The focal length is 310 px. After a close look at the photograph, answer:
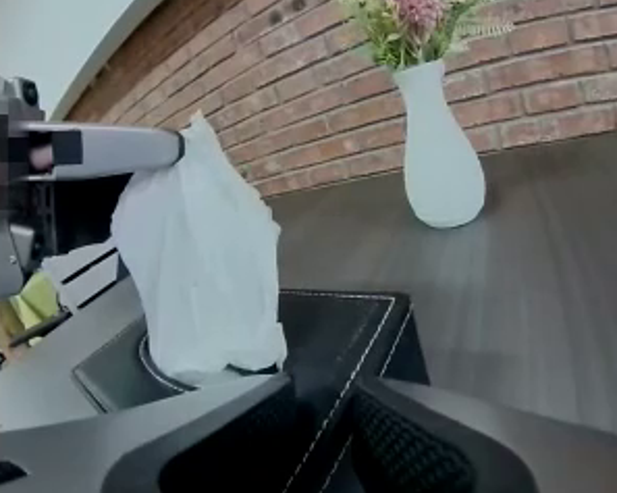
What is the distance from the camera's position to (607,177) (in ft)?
1.040

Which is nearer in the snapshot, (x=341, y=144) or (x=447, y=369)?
(x=447, y=369)

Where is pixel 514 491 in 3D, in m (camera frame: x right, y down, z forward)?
(0.037, 0.046, 0.043)

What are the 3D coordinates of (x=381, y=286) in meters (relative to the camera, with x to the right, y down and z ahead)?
(0.079, 0.044, 0.334)

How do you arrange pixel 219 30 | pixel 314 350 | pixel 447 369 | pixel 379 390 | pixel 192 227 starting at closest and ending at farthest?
pixel 379 390
pixel 314 350
pixel 192 227
pixel 447 369
pixel 219 30

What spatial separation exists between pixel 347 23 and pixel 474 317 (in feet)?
2.124

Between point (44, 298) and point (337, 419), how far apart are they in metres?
1.826

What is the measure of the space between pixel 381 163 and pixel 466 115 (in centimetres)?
22.6

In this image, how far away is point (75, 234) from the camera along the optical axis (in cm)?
20.0

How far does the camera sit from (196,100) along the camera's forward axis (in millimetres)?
899

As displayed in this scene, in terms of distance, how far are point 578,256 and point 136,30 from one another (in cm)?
130.4

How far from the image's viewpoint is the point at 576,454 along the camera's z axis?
47 mm

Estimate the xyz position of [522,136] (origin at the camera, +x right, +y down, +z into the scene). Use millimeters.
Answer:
(432, -219, 528)

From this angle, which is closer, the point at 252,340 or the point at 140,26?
the point at 252,340

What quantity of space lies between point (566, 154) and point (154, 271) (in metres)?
0.616

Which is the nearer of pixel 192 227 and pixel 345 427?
pixel 345 427

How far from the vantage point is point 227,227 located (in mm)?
174

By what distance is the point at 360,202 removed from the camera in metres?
0.601

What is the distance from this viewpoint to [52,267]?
3.591 feet

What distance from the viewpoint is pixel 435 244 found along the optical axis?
0.363m

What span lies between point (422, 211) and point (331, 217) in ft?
0.738

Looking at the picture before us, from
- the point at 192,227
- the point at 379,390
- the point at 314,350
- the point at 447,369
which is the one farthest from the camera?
the point at 447,369

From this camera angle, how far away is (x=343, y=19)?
58.2 cm
